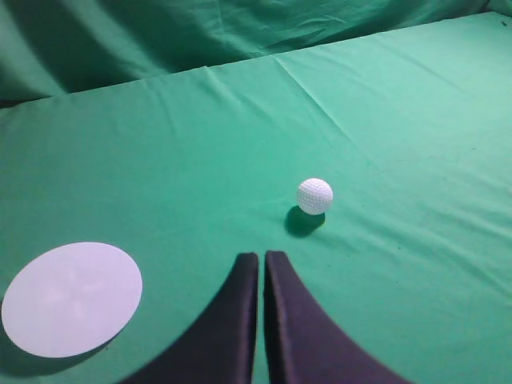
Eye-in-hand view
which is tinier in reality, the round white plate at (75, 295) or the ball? the ball
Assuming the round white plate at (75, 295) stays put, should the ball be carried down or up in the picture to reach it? down
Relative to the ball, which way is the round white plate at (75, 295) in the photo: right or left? left
